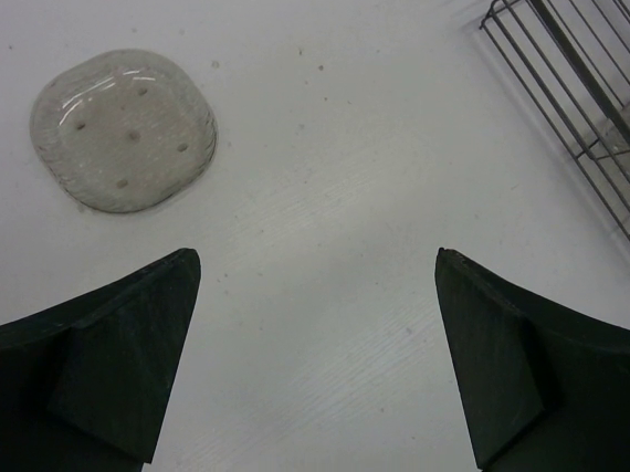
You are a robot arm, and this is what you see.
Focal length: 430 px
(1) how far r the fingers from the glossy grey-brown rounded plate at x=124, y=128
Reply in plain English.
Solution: Distance from the fingertips to the glossy grey-brown rounded plate: 31.8 centimetres.
